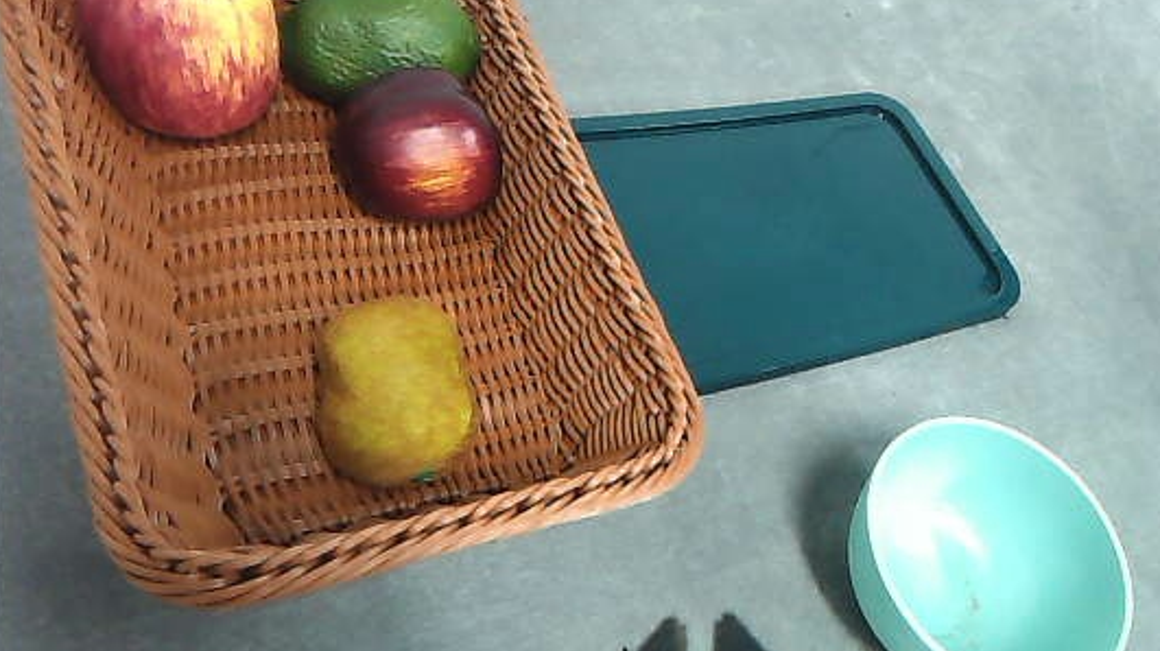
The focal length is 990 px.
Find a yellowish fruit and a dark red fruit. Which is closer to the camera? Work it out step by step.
Yellowish fruit: at (396, 389), depth ≈ 33.5 cm
Dark red fruit: at (424, 140), depth ≈ 38.9 cm
Compare the depths: 33.5 < 38.9
Closer to the camera: yellowish fruit
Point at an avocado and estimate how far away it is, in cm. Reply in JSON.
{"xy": [376, 29], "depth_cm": 41.2}
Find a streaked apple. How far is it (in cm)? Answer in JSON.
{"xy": [175, 29], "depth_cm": 36.3}
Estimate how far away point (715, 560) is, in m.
0.414
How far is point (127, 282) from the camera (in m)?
0.341
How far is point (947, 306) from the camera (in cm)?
53.7
